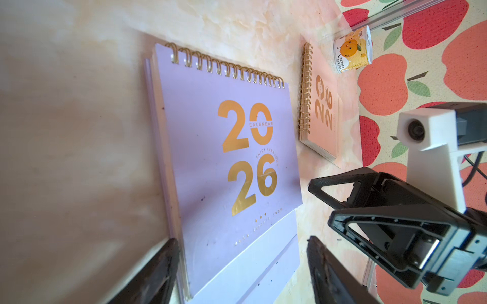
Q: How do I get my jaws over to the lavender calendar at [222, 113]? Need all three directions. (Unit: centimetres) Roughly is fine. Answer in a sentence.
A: Using the gripper's own axes, the move from the fingertips to the lavender calendar at [222, 113] is 1 centimeter left, 6 centimeters up and 5 centimeters forward.
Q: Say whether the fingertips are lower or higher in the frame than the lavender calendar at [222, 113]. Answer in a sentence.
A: The fingertips are lower in the frame.
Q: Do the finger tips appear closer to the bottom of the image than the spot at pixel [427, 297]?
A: No.
